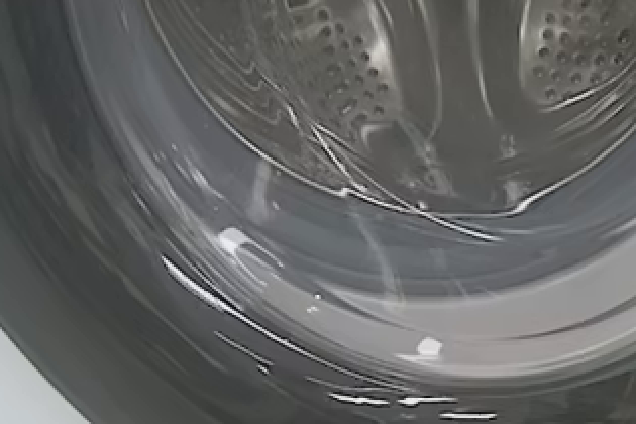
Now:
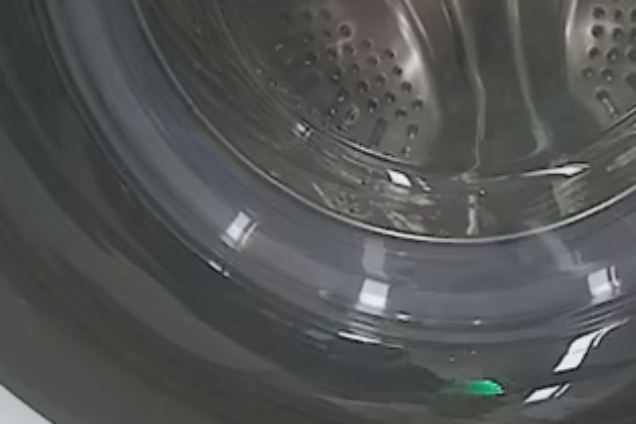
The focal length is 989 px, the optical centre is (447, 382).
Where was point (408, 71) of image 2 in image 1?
[375, 57]
